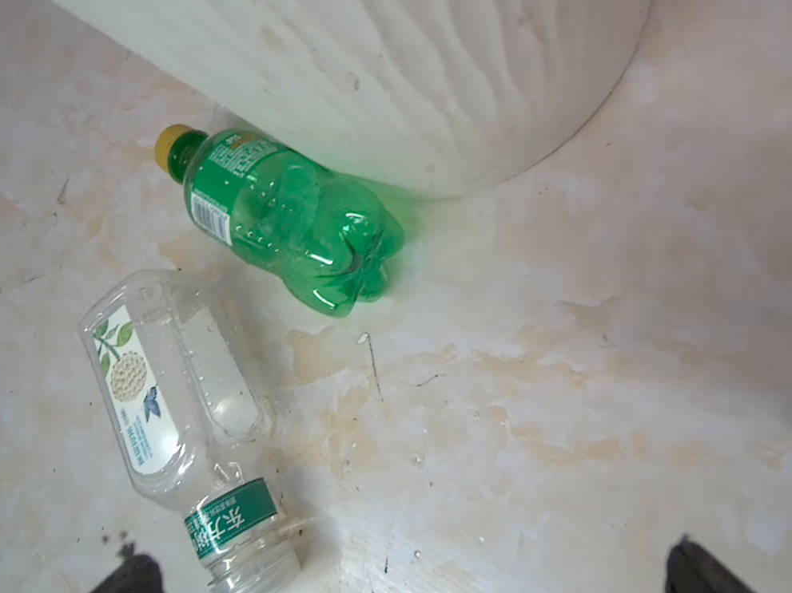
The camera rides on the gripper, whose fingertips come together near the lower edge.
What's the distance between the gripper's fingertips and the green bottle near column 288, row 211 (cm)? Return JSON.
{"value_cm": 18.7}
